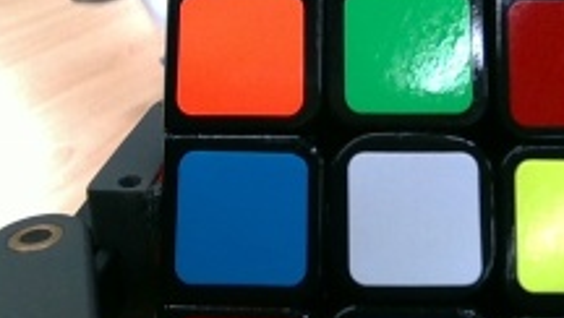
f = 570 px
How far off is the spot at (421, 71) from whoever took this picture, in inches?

2.8 inches

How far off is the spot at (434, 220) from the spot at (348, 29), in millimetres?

26 millimetres

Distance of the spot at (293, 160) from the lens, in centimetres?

7.3 centimetres

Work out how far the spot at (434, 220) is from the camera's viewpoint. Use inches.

2.8 inches

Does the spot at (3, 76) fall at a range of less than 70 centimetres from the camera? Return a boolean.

True

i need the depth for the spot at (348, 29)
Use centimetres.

7.1 centimetres

